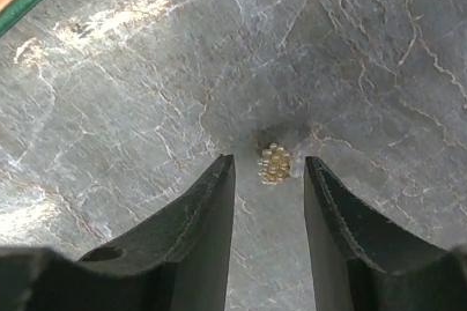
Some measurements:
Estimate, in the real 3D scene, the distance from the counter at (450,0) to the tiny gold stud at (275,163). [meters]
0.076
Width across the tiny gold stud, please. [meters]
0.012
